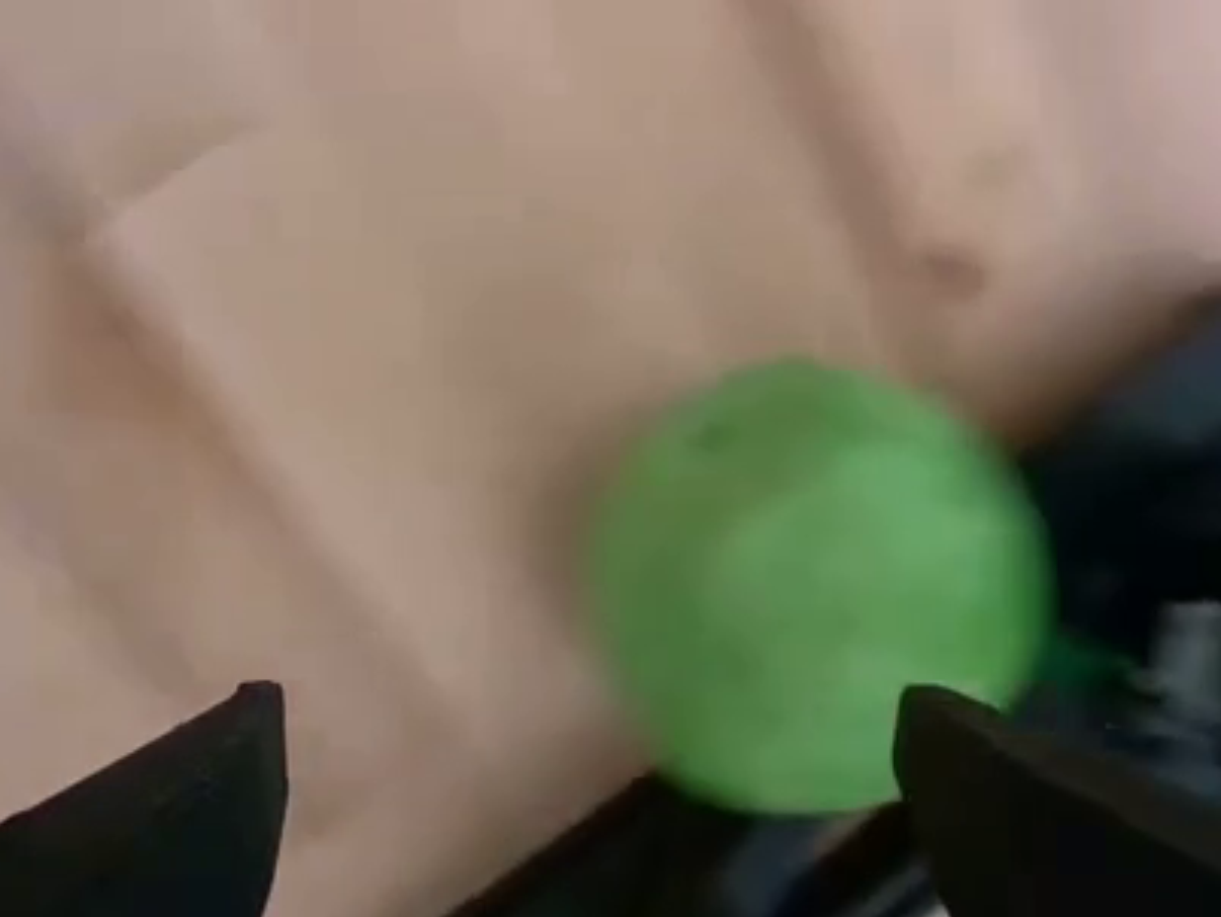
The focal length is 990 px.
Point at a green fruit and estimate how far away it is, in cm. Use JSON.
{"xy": [815, 548], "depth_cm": 15.5}
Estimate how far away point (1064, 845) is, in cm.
7.9
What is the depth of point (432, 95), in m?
0.182
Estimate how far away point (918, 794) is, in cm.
10.3
